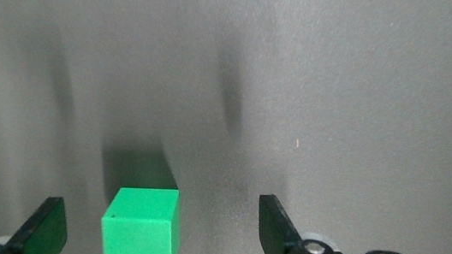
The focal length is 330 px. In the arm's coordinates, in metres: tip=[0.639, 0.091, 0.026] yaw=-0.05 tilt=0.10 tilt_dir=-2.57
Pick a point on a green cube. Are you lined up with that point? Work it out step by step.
Green cube: at (141, 235)
Going straight down, the gripper lands at: (163, 217)
Error right in the image ≈ -0.010 m
Error up in the image ≈ -0.003 m
Image right, in the arm's axes = (cos(yaw), sin(yaw)) = (cos(-0.05), sin(-0.05)) = (0.999, -0.050)
Image up, in the arm's axes = (-sin(yaw), cos(yaw)) = (0.050, 0.999)
Move = error right · image right + error up · image up = -0.010 · (0.999, -0.050) + (-0.003) · (0.050, 0.999) = (-0.010, -0.002) m
Target = tip + move = (0.639, 0.091) + (-0.010, -0.002) = (0.629, 0.089) m
Length of the move = √((-0.010)² + (-0.002)²) = 0.010 m
Lined up (within 0.02 m)? 0.010 < 0.02, so yes
